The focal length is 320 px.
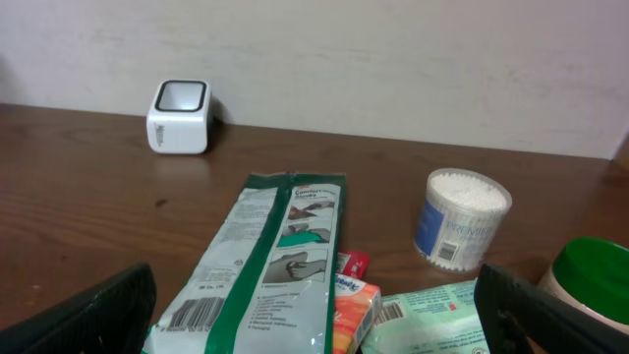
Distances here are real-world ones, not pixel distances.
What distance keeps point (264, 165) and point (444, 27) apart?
0.36 m

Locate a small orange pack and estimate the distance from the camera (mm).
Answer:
(355, 310), 230 mm

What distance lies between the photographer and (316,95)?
0.58m

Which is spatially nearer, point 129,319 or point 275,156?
point 129,319

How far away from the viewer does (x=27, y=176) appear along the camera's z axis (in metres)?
0.42

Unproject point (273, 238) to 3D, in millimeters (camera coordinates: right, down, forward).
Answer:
(-37, 61, 312)

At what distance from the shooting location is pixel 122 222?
358 millimetres

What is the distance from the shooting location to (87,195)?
39.6 centimetres

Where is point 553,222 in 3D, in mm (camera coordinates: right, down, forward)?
(320, 62, 417)

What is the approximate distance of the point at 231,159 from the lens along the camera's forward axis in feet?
1.64

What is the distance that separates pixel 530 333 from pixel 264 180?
396mm

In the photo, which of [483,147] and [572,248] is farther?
[483,147]

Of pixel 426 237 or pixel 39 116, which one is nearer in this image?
pixel 426 237

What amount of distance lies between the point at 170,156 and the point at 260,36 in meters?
0.25

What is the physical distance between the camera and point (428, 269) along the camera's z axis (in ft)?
1.08

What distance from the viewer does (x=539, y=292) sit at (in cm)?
7.0

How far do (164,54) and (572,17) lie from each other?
2.206ft

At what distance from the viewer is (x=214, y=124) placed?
614 mm
